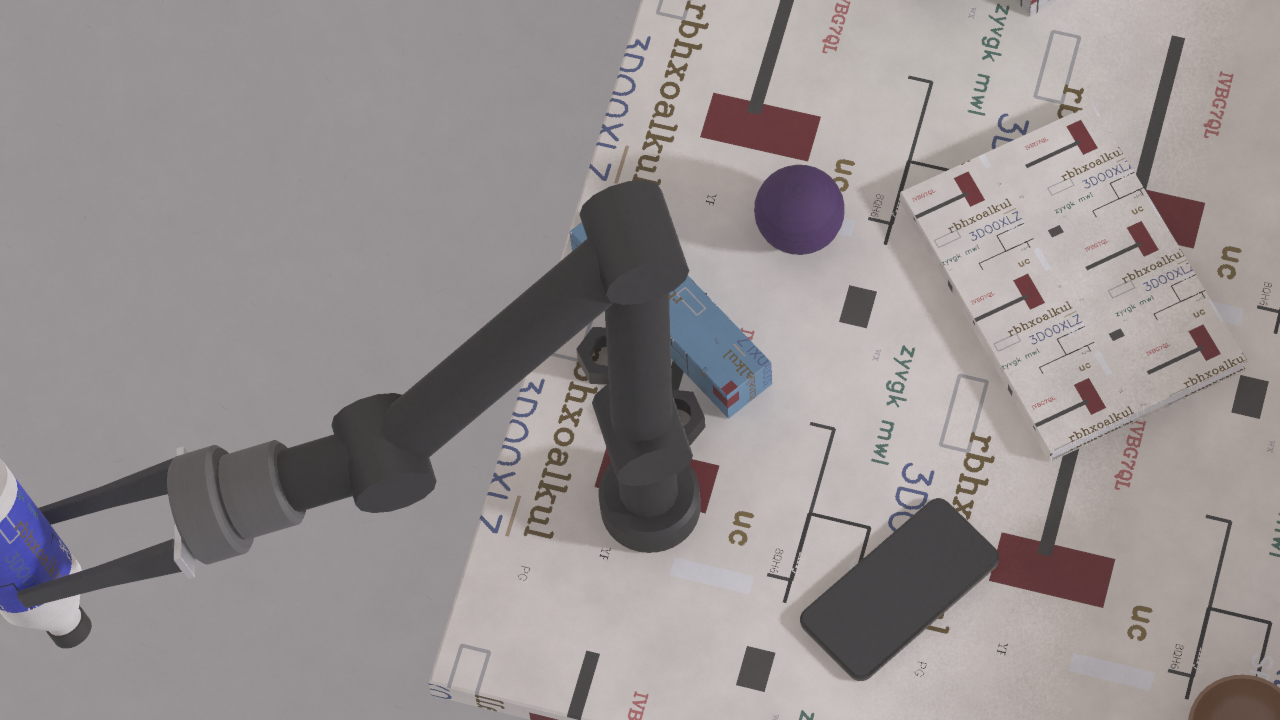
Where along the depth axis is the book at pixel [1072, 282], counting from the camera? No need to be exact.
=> It's about 3.6 metres away.
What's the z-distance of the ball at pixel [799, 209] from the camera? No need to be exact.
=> 3.6 metres or so.
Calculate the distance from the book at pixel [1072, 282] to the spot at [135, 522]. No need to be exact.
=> Close to 1.0 metres.
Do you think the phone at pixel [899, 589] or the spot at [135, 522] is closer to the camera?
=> Should be the phone at pixel [899, 589].
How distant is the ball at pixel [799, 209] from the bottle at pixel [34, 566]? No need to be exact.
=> 0.7 metres or so.
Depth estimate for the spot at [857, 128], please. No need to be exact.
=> Around 3.7 metres.
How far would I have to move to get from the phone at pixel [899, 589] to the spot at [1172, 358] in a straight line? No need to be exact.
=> I'd say 0.3 metres.
